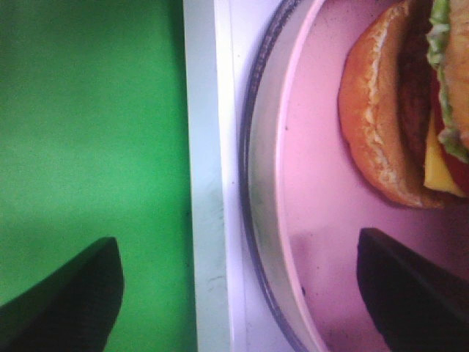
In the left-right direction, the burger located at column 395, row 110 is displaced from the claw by 70 mm to the right.
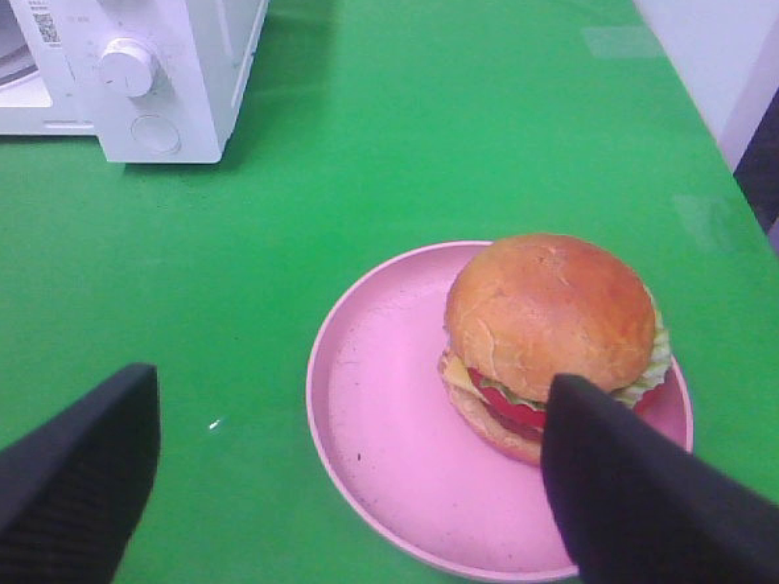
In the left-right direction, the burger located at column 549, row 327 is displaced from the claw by 89 mm to the right.
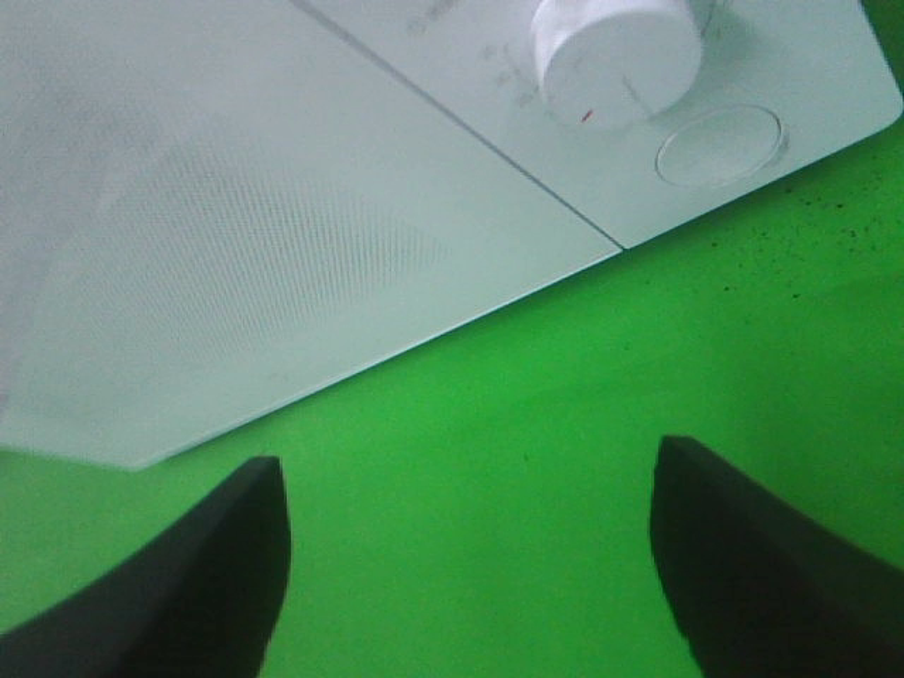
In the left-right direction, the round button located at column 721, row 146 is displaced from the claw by 72 mm to the right.
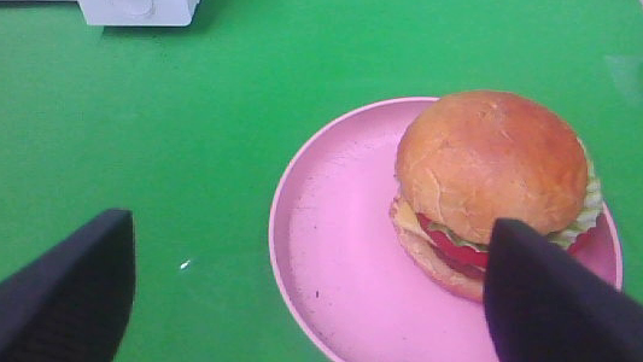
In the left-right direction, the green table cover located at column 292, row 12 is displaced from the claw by 18 mm to the left.
